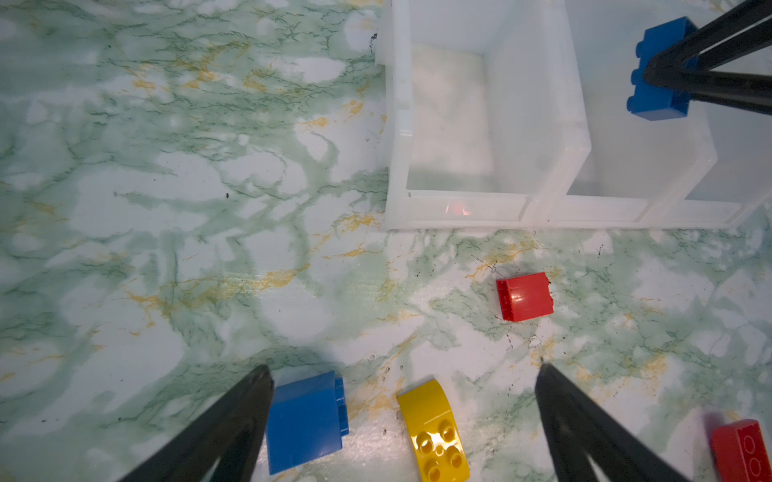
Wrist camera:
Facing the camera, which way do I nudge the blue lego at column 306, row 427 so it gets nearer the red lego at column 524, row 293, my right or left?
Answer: left
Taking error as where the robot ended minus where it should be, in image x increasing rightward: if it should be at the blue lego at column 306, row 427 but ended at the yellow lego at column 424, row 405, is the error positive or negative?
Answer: positive
